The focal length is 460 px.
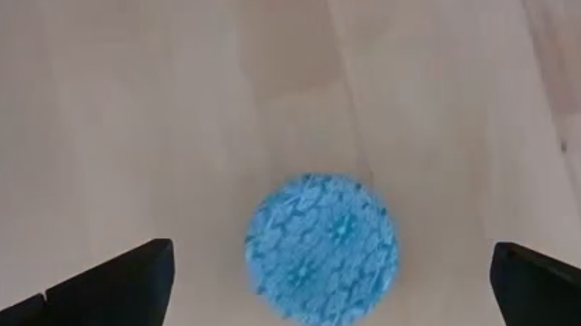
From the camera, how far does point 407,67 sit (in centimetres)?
22.6

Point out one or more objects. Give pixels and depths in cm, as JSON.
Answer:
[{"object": "blue holder", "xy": [321, 250], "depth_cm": 18.0}]

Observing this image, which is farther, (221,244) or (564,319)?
(221,244)

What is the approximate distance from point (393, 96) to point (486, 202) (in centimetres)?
6.8

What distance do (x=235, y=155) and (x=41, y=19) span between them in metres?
0.120

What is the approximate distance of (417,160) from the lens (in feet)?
0.725

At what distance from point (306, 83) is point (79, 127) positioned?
113 millimetres

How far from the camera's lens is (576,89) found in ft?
0.734

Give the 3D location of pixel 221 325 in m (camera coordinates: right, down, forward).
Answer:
(-0.033, 0.078, 0.215)

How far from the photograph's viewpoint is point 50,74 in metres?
0.228

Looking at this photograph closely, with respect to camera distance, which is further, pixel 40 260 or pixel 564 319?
pixel 40 260

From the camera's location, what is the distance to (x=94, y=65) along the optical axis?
0.228m

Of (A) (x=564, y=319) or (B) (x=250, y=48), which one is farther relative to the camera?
(B) (x=250, y=48)

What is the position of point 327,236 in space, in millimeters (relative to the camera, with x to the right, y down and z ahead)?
(15, 29, 180)

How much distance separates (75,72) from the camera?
0.747ft

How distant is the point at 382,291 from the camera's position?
0.178 metres

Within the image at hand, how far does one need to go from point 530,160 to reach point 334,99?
0.326ft

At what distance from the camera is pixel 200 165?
0.222 metres
